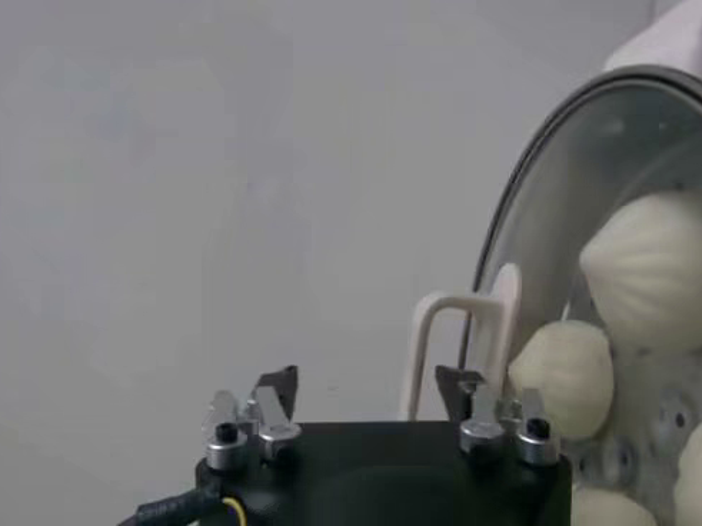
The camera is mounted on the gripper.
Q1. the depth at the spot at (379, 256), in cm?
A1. 56.3 cm.

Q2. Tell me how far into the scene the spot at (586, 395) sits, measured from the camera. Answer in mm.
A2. 277 mm.

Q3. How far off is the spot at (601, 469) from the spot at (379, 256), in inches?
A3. 13.1 in.

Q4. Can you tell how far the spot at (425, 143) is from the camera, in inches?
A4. 22.0 in.

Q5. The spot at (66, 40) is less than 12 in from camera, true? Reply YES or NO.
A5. NO.

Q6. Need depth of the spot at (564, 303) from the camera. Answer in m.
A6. 0.324 m.

